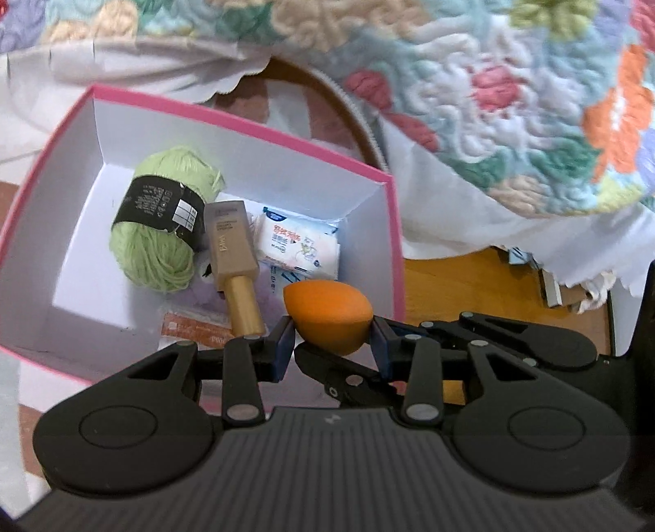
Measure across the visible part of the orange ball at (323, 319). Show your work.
True span ≈ 3.4 cm
Opposite edges: (317, 345), (334, 281)
Apparent span = sqrt((334 - 317)^2 + (345 - 281)^2) = 66 px
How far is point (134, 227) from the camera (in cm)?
18.5
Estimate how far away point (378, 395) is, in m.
0.104
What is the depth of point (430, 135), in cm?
24.3
